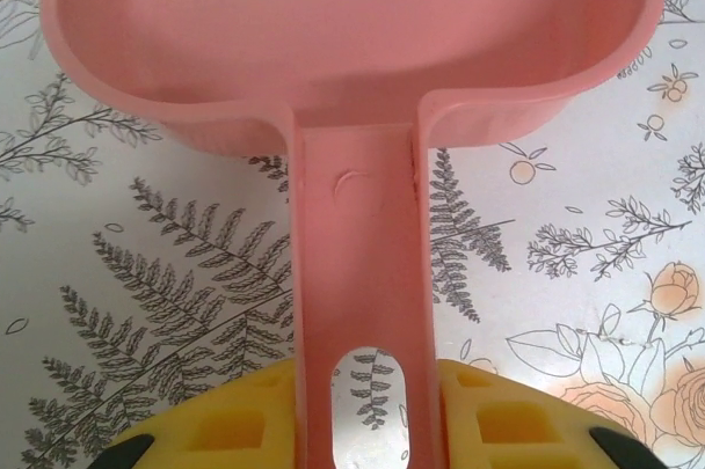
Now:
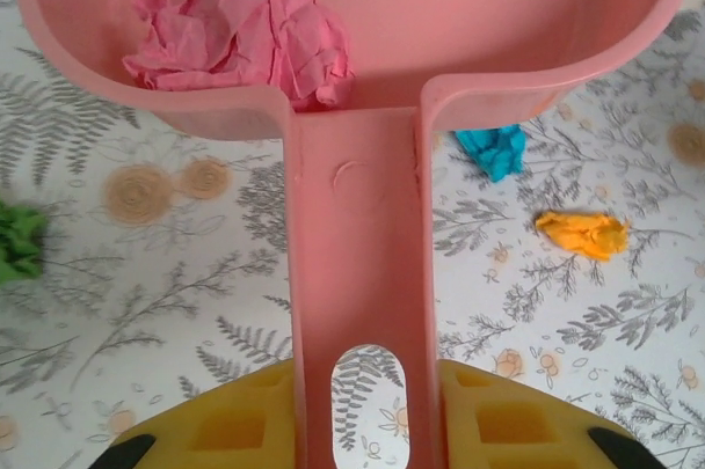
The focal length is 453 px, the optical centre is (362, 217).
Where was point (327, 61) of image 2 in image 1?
moved
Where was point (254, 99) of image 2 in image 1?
moved
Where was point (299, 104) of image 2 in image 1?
moved
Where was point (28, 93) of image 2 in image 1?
out of view
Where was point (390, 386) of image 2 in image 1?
[455, 319]
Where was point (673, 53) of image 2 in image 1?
out of view
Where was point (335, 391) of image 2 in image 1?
hidden
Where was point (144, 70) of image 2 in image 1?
moved
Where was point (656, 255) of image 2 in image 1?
out of view
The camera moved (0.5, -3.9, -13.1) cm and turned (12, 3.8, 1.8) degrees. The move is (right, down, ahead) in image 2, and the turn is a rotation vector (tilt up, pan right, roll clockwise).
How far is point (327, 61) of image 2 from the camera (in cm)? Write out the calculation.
Same point in image 1: it moved, so can't triangulate
Depth ≈ 11.0 cm
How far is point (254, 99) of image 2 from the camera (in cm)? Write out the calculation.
Same point in image 1: it moved, so can't triangulate
Depth ≈ 7.9 cm
